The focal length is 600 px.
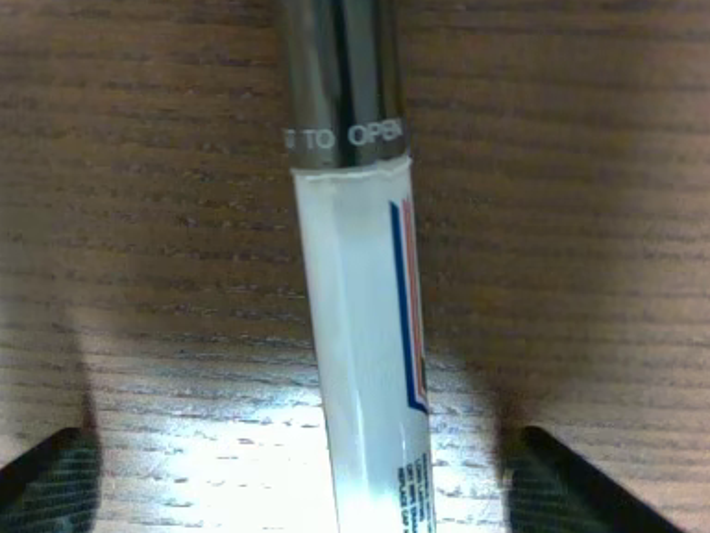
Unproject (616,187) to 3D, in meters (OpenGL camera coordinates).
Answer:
(0.037, 0.011, -0.090)

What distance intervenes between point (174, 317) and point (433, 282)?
0.129ft

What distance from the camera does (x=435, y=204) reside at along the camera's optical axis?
8.8cm

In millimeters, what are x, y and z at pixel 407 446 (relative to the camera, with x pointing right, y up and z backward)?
(7, -24, -83)

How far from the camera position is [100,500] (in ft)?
0.323

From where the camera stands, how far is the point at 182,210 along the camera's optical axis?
0.084m

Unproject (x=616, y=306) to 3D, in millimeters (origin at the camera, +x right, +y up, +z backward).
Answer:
(40, -6, -97)

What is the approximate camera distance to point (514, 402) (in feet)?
0.330

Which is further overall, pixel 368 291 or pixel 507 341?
pixel 507 341

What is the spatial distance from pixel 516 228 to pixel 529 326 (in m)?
0.016

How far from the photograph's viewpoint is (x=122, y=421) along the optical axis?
0.309 feet

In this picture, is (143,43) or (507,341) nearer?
(143,43)

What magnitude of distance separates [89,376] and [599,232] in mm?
81

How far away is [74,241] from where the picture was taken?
0.275 ft

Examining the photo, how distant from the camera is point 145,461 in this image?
0.318 ft

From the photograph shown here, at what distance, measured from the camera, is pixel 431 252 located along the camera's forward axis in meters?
0.091

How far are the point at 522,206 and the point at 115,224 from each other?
0.059m

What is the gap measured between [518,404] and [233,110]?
0.211ft

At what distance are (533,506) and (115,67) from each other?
8.3cm

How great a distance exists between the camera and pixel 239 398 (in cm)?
9.5
